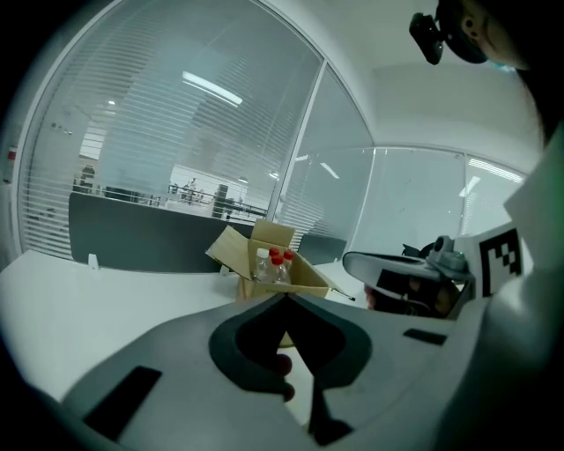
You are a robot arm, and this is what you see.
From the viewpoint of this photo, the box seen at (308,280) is 15.6in away.
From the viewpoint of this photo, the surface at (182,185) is 17.1in away.
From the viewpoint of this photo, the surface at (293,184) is 29.4in away.
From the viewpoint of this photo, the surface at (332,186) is 39.8in away.
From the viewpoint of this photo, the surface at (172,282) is 14.9in away.
